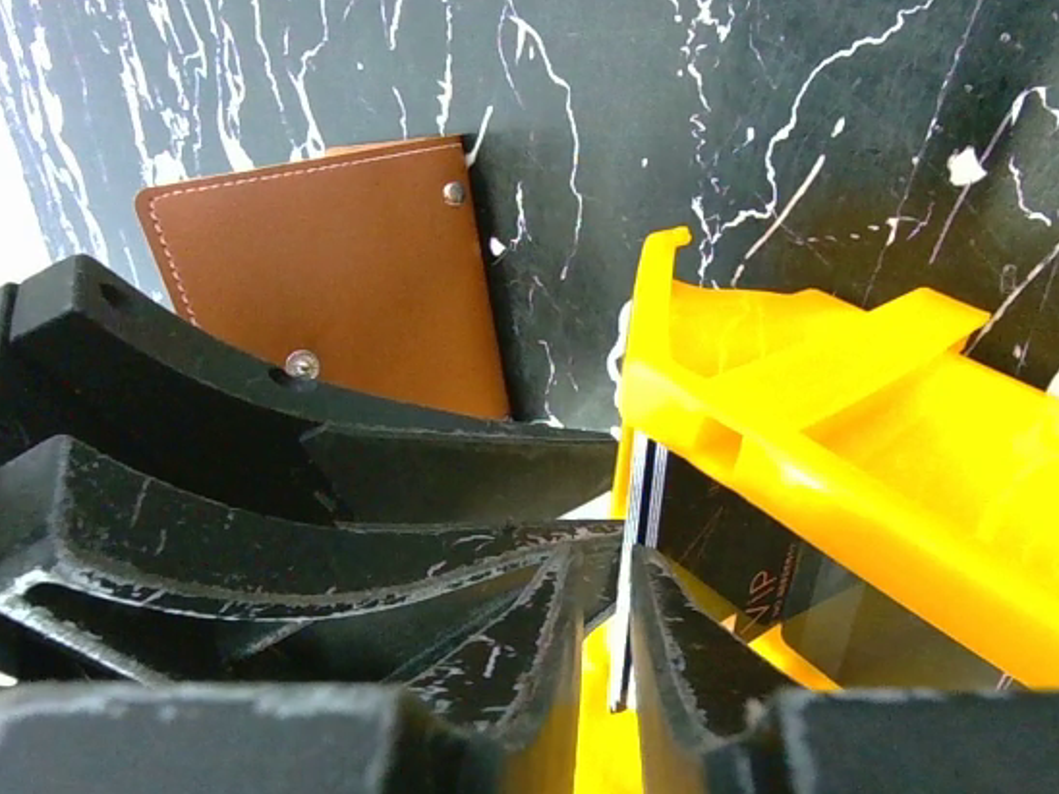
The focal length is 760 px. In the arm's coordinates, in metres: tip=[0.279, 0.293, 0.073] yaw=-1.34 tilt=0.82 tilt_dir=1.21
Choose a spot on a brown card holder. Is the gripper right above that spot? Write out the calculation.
Brown card holder: pixel (343, 255)
Spot straight below the gripper: (619, 558)
Error right in the image ≈ -0.113 m
Error up in the image ≈ 0.044 m
Image right, in the arm's axes = (cos(yaw), sin(yaw)) = (cos(-1.34), sin(-1.34)) = (0.229, -0.973)
Image up, in the arm's axes = (-sin(yaw), cos(yaw)) = (0.973, 0.229)
Move = error right × image right + error up × image up = -0.113 × (0.229, -0.973) + 0.044 × (0.973, 0.229) = (0.017, 0.120) m
Goal = tip + move = (0.279, 0.293) + (0.017, 0.120) = (0.296, 0.413) m
Length of the move = √(0.017² + 0.120²) = 0.121 m
Lined up (within 0.02 m)? 0.121 ≥ 0.02, so no
